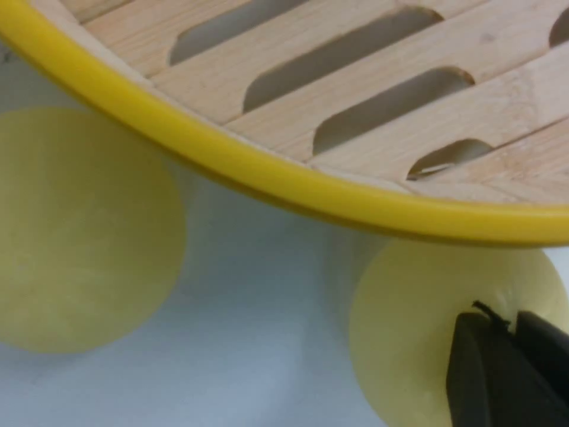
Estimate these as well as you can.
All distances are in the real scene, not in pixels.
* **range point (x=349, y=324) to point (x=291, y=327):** 17 mm.
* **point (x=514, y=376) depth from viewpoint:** 91 mm.
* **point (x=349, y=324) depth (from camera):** 136 mm.
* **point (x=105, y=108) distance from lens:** 68 mm.
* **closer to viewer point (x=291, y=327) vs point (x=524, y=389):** Point (x=524, y=389).
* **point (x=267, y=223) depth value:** 140 mm.
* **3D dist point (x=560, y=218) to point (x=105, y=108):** 62 mm.
